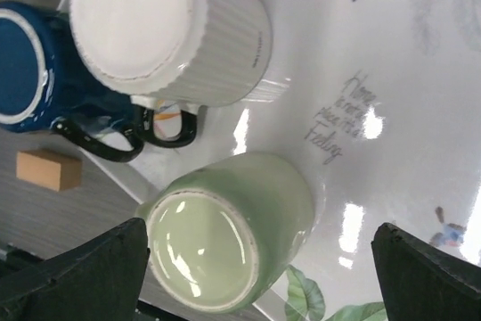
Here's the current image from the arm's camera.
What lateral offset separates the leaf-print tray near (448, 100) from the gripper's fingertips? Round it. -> right by 12 cm
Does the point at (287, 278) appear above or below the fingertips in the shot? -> below
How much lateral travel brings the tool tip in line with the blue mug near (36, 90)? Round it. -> left by 14 cm
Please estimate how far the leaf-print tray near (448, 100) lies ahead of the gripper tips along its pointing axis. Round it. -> 11 cm
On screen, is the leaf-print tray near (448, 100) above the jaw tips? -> yes
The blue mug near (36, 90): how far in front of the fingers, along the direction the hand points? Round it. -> 11 cm
